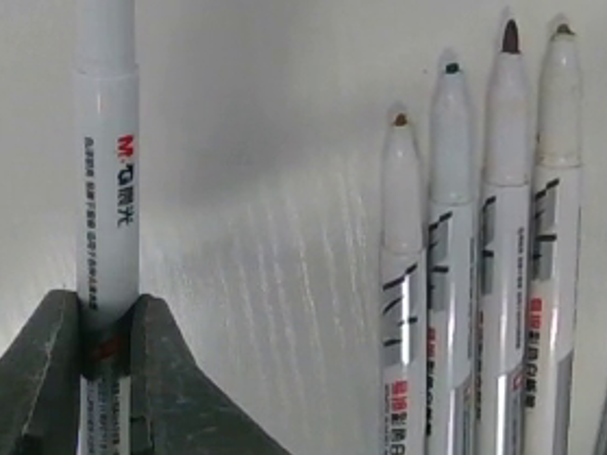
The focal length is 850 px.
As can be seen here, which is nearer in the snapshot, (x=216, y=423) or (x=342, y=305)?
(x=216, y=423)

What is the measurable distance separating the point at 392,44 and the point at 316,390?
8.4 centimetres

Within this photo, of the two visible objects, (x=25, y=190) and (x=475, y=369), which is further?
(x=475, y=369)

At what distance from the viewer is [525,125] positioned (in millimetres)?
200

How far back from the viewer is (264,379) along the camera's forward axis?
209 mm

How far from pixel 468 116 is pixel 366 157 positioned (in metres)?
0.02

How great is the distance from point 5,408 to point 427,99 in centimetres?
13.1

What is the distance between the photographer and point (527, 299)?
0.21m

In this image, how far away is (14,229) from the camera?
183 mm

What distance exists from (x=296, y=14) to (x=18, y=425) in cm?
12.2

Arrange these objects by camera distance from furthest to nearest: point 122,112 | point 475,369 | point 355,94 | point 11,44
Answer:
point 475,369 → point 355,94 → point 11,44 → point 122,112

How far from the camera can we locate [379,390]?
0.22 metres

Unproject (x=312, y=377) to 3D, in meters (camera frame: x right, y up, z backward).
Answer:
(0.002, -0.036, -0.212)

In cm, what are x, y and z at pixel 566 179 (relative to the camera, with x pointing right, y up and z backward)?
(5.8, 1.1, -20.4)

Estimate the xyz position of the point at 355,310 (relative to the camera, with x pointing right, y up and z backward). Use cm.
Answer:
(1.2, -2.0, -20.9)

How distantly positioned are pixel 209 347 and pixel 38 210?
0.172 ft

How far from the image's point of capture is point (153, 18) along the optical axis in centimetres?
17.6

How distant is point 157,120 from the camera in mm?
183

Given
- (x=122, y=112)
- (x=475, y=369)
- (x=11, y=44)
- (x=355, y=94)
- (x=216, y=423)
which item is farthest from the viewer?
(x=475, y=369)

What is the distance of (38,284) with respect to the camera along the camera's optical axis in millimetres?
189

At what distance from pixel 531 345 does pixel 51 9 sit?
0.450ft

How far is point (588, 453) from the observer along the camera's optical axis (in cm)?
23.7

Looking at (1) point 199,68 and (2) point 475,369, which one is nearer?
(1) point 199,68
